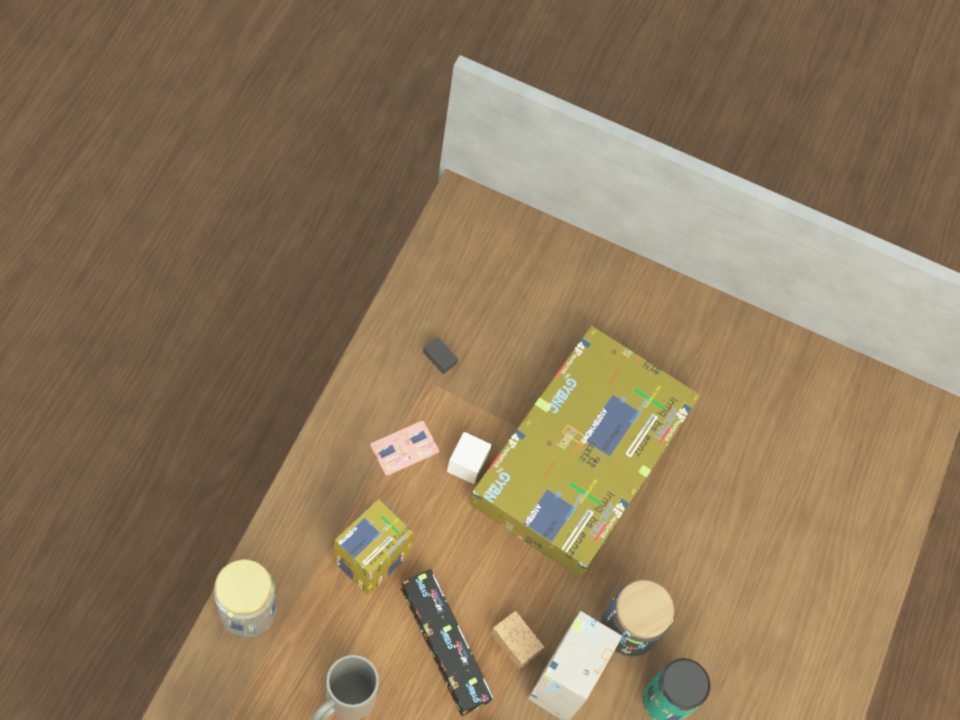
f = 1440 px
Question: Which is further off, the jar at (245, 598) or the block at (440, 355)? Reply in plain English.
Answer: Farther: the block

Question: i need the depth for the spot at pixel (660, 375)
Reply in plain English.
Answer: About 6.9 ft.

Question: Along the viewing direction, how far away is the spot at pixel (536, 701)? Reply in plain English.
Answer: 6.3 ft, roughly.

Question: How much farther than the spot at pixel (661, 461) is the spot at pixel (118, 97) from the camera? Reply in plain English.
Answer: Roughly 3.1 ft.

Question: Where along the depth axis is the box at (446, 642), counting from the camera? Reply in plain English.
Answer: It's roughly 6.3 ft from the lens.

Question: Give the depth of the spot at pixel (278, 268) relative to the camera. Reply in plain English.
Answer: Roughly 9.6 ft from the viewpoint.

